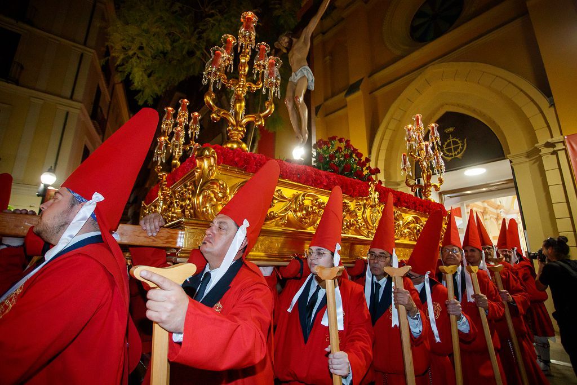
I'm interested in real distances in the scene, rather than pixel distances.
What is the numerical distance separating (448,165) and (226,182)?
738 cm

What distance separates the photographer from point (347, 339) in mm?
1873

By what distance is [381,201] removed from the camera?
3525 millimetres

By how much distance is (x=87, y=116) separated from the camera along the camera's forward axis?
451 inches

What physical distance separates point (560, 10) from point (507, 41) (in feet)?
3.17

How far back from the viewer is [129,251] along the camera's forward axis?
2.28 m

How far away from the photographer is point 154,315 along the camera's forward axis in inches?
31.7

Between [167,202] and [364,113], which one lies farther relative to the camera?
[364,113]

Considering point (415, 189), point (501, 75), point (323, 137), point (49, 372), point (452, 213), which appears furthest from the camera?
point (323, 137)

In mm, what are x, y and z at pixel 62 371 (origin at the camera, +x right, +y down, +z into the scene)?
(-782, 618, 957)

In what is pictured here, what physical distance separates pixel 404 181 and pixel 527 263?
12.2ft

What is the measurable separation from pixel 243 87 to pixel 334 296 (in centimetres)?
231

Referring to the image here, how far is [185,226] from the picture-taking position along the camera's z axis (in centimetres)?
195

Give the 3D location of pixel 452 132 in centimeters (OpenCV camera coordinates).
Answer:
(462, -168, 780)

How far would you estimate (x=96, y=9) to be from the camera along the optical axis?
39.4 ft

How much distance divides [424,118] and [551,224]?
13.4 feet

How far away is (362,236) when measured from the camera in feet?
9.95

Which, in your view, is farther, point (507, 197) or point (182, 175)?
point (507, 197)

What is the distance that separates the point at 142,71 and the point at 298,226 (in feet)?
21.4

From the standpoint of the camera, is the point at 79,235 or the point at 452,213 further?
the point at 452,213

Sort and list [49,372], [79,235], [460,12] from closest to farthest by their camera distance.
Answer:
[49,372], [79,235], [460,12]

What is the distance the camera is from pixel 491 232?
14031mm

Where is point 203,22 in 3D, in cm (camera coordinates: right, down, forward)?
(-188, -378, 614)
